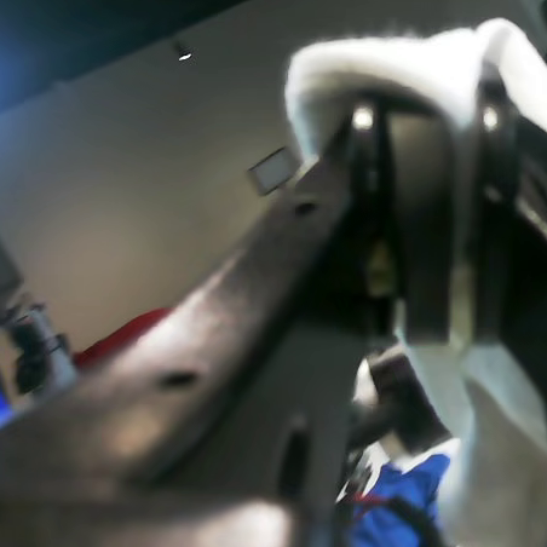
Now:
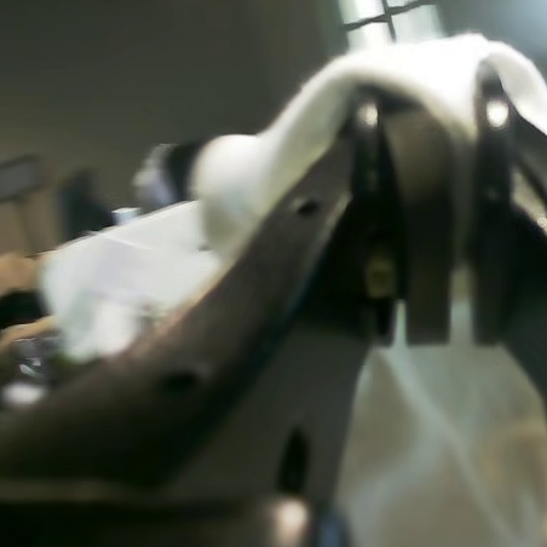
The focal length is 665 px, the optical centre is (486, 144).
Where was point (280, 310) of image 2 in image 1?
on the gripper
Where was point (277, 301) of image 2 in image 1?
on the gripper
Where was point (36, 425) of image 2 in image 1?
on the gripper
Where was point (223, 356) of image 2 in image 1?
on the gripper
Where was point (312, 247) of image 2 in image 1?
on the gripper
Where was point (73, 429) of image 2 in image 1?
on the gripper
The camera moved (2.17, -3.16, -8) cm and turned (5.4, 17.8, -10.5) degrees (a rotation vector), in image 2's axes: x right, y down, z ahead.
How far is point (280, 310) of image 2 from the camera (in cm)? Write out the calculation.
In image 1: it moves with the camera, so can't triangulate
Estimated depth ≈ 6.7 cm
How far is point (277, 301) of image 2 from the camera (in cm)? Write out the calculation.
In image 1: it moves with the camera, so can't triangulate
Estimated depth ≈ 6.8 cm
